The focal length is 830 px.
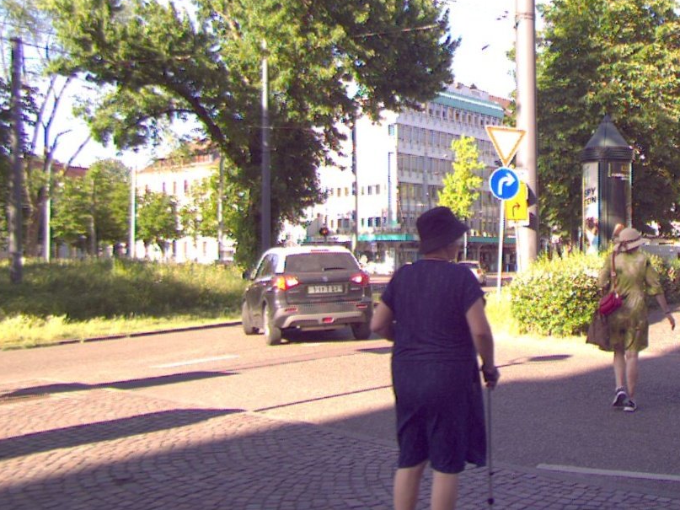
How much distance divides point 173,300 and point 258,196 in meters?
18.0

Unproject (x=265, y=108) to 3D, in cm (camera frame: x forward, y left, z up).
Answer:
(3930, 325, 647)

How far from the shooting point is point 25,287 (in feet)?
71.5

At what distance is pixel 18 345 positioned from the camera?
48.9 ft

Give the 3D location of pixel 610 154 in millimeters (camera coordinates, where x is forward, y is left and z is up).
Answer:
(23188, -7841, 2827)

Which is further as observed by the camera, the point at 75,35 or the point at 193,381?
the point at 75,35

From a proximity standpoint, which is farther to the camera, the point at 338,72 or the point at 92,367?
the point at 338,72

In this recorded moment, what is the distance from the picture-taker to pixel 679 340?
11525mm

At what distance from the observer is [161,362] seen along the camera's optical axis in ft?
36.8

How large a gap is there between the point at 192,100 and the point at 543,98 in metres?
19.6

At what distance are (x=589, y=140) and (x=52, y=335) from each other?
15026 millimetres

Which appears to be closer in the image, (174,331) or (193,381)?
(193,381)

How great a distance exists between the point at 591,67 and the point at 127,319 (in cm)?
1651

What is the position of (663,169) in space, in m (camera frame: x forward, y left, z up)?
(27.04, -11.06, 2.81)

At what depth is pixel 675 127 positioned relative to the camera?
27947 millimetres

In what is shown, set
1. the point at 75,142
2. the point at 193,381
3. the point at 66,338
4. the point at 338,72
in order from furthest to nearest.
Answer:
the point at 75,142, the point at 338,72, the point at 66,338, the point at 193,381

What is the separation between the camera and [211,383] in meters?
9.15

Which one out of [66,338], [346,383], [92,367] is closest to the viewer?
[346,383]

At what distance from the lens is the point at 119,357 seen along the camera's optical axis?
12.1m

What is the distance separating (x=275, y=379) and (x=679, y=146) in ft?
71.6

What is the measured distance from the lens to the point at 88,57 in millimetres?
37512

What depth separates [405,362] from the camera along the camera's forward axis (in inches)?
146

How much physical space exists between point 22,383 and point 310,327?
7.24 meters
